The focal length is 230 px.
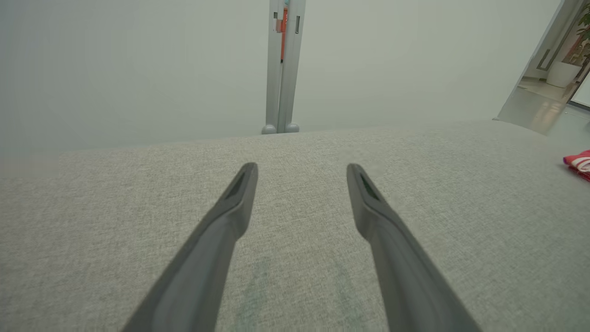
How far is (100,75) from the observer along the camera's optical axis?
0.429 m

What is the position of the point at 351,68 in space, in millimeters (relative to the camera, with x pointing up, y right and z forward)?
(243, 155, 603)

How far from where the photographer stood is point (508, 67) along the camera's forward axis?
0.805 meters

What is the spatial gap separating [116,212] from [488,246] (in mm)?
281

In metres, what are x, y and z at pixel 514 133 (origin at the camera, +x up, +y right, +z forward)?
(0.048, 0.428, 0.421)

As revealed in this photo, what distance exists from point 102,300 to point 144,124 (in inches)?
19.12

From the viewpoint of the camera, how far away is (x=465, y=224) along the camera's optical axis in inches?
7.26

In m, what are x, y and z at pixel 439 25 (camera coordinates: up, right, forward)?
(0.374, 0.410, 0.617)

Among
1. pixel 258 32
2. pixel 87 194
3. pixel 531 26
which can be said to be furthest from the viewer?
pixel 531 26

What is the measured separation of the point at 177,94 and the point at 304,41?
31.4 cm

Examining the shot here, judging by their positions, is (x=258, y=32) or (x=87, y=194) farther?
(x=258, y=32)

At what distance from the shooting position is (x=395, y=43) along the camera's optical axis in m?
0.605

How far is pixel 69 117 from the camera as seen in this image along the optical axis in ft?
1.467

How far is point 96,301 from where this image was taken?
4.39 inches

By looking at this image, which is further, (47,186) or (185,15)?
(185,15)

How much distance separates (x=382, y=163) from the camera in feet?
0.838

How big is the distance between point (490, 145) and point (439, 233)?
268 millimetres

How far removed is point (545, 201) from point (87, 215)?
0.423 metres

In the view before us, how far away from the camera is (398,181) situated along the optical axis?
0.740 ft

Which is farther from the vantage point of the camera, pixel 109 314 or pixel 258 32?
pixel 258 32

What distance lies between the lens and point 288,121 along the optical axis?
629 millimetres

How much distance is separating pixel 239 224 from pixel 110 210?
141mm

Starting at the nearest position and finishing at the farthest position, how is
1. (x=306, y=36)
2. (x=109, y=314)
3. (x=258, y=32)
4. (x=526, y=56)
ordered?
(x=109, y=314) → (x=258, y=32) → (x=306, y=36) → (x=526, y=56)
